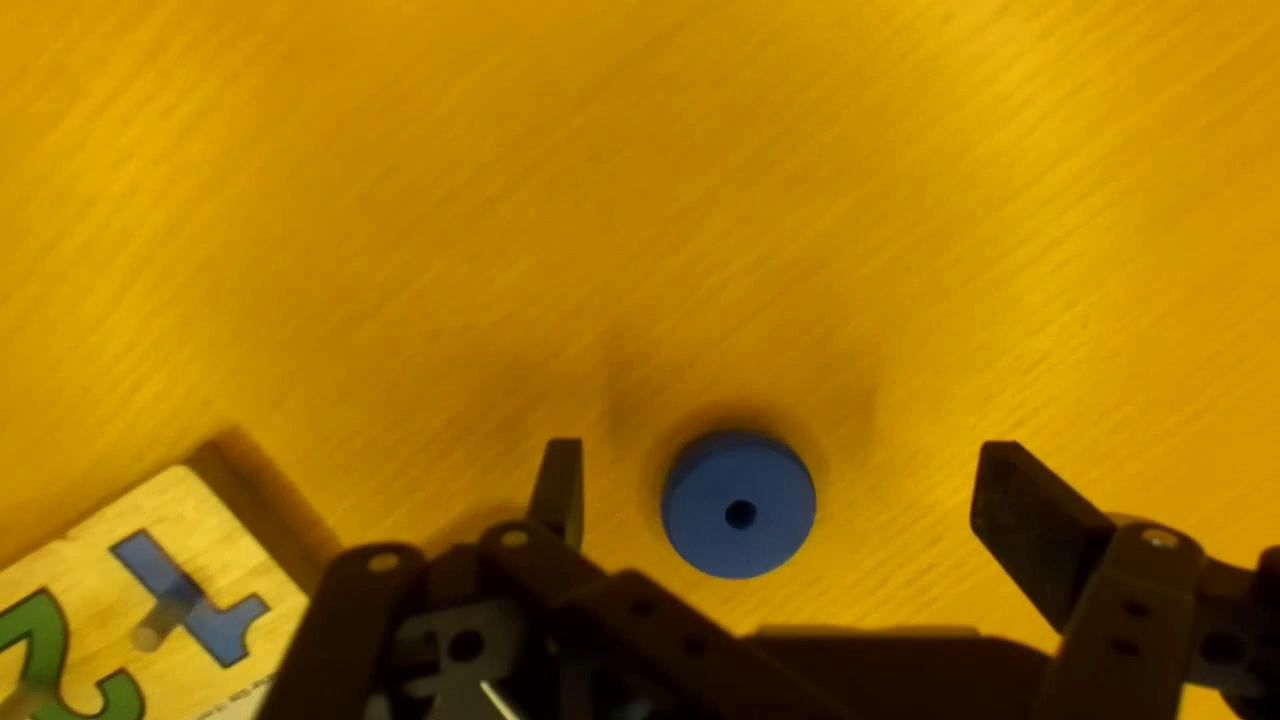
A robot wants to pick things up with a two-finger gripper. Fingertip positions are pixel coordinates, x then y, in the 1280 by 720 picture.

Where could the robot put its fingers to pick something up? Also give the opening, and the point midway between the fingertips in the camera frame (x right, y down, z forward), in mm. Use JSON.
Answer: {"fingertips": [[625, 546], [847, 453]], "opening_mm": 61, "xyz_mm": [24, 34, 186]}

